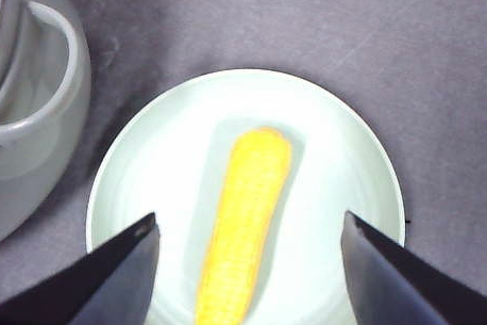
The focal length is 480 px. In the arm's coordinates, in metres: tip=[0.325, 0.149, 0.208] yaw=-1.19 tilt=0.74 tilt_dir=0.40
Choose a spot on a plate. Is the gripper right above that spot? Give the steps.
Plate: pixel (359, 164)
Going straight down, the gripper lands at: (253, 272)
Gap right in the picture ≈ 0.071 m
Gap up in the picture ≈ 0.073 m
Picture right, in the arm's axes = (cos(yaw), sin(yaw)) = (cos(-1.19), sin(-1.19)) = (0.372, -0.928)
Picture up, in the arm's axes = (-sin(yaw), cos(yaw)) = (0.928, 0.372)
Move = gap right * picture right + gap up * picture up = 0.071 * (0.372, -0.928) + 0.073 * (0.928, 0.372) = (0.094, -0.039) m
New position = tip + move = (0.325, 0.149) + (0.094, -0.039) = (0.419, 0.110) m
Distance to move = sqrt(0.094^2 + (-0.039)^2) = 0.102 m
Lined up (within 0.02 m)? 0.102 >= 0.02, so no
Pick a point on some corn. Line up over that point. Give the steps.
Corn: pixel (245, 228)
Going straight down, the gripper lands at: (253, 272)
Gap right in the picture ≈ -0.005 m
Gap up in the picture ≈ 0.026 m
Picture right, in the arm's axes = (cos(yaw), sin(yaw)) = (cos(-1.19), sin(-1.19)) = (0.372, -0.928)
Picture up, in the arm's axes = (-sin(yaw), cos(yaw)) = (0.928, 0.372)
Move = gap right * picture right + gap up * picture up = -0.005 * (0.372, -0.928) + 0.026 * (0.928, 0.372) = (0.022, 0.014) m
New position = tip + move = (0.325, 0.149) + (0.022, 0.014) = (0.347, 0.163) m
Distance to move = sqrt(0.022^2 + 0.014^2) = 0.026 m
Lined up before moving (within 0.02 m)? 0.026 >= 0.02, so no
